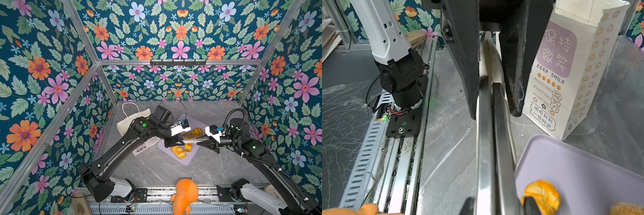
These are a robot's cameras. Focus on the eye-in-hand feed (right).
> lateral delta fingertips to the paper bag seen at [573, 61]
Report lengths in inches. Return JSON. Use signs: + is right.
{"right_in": 4.9}
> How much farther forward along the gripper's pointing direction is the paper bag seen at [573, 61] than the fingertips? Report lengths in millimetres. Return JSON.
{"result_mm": 260}
